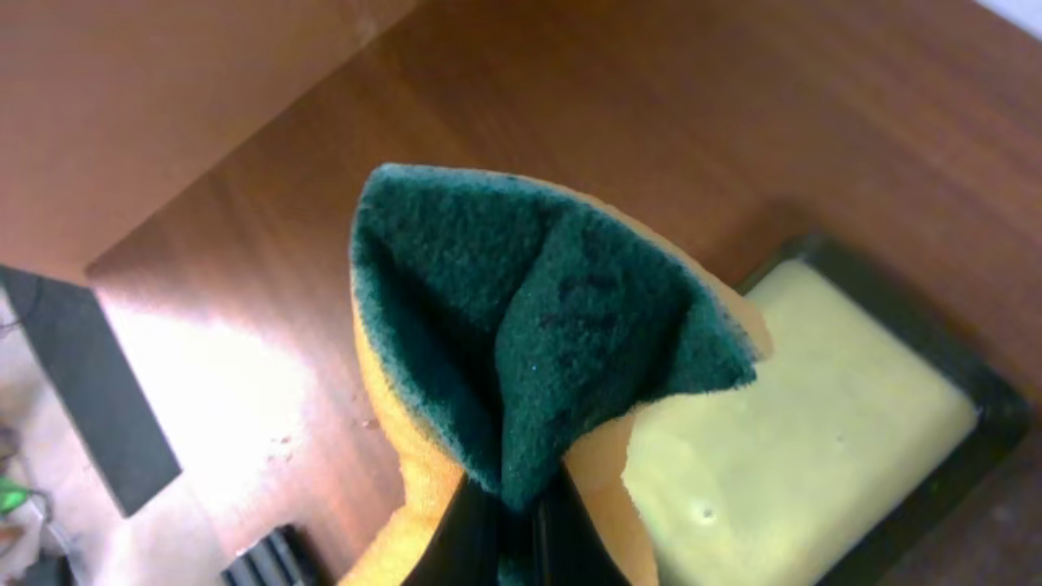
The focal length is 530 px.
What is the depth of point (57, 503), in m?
1.362
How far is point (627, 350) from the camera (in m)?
0.086
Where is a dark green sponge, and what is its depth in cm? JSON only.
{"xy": [541, 323], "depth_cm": 8.5}
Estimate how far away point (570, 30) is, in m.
0.531
